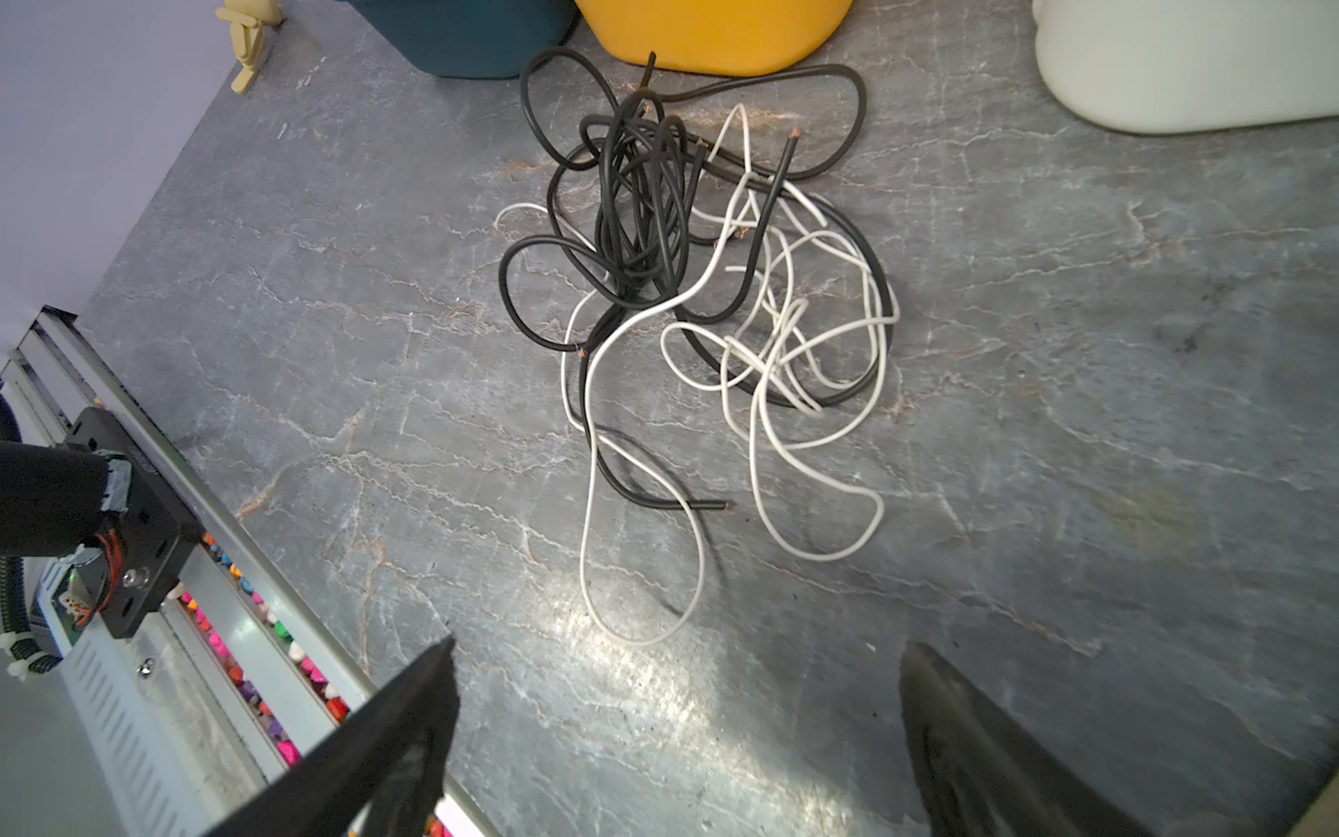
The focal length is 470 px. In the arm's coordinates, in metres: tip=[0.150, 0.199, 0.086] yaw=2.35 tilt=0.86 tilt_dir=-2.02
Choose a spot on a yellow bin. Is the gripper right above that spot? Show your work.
Yellow bin: at (727, 36)
Spot straight below the gripper: (751, 630)
Error right in the image ≈ 0.008 m, ignoring height (the point only appears left of the landing spot because of the viewpoint)
Error up in the image ≈ 0.221 m
Image right, in the arm's axes = (cos(yaw), sin(yaw)) = (cos(2.35), sin(2.35)) = (-0.703, 0.711)
Image up, in the arm's axes = (-sin(yaw), cos(yaw)) = (-0.711, -0.703)
Move = error right × image right + error up × image up = 0.008 × (-0.703, 0.711) + 0.221 × (-0.711, -0.703) = (-0.163, -0.150) m
Goal = tip + move = (0.150, 0.199) + (-0.163, -0.150) = (-0.013, 0.049) m
Length of the move = √((-0.163)² + (-0.150)²) = 0.222 m
Lined up (within 0.02 m)? 0.222 ≥ 0.02, so no
